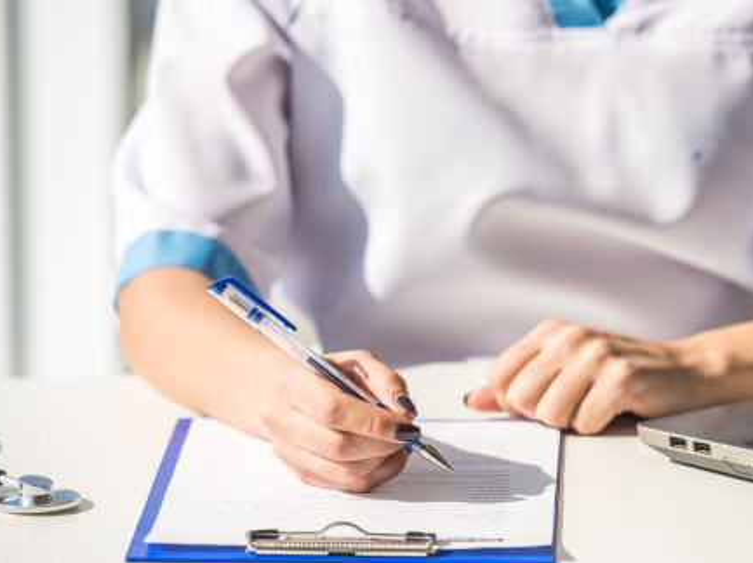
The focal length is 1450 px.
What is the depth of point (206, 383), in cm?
92.6
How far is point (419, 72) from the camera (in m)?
1.12
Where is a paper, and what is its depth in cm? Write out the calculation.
Pixel: (404, 503)
Edge pixels: (167, 496), (553, 485)
Size in the image = √((553 - 167)² + (496 - 485)²) = 386 px
Actual size ≈ 21.1 cm
Distance = focal length × actual size / size in the image = 1450 × 21.1 / 386 = 79.3 cm
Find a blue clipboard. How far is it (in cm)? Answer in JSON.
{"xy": [306, 558], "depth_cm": 71.0}
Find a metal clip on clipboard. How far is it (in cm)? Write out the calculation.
Pixel: (341, 543)
Edge pixels: (247, 541), (435, 544)
Size in the image = √((435 - 247)² + (544 - 541)²) = 188 px
Actual size ≈ 9.2 cm
Distance = focal length × actual size / size in the image = 1450 × 9.2 / 188 = 71.0 cm
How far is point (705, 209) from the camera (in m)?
1.16
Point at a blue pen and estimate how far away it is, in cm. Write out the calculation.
Pixel: (301, 351)
Edge pixels: (216, 280), (454, 470)
Size in the image = √((454 - 216)² + (470 - 280)²) = 305 px
Actual size ≈ 16.7 cm
Distance = focal length × actual size / size in the image = 1450 × 16.7 / 305 = 79.4 cm
